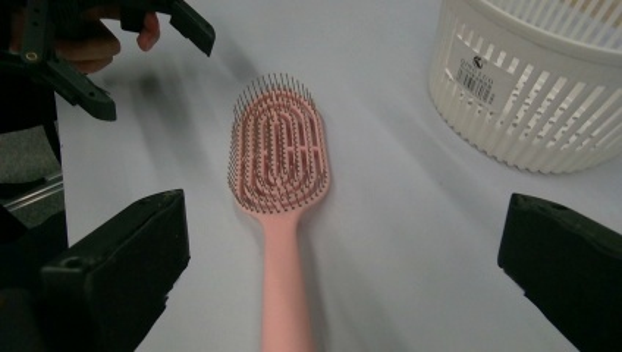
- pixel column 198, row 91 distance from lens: 31.1 cm
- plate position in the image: not in this picture
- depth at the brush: 24.1 cm
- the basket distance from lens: 16.9 cm
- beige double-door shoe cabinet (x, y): no beige double-door shoe cabinet in view
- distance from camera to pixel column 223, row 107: 29.4 cm
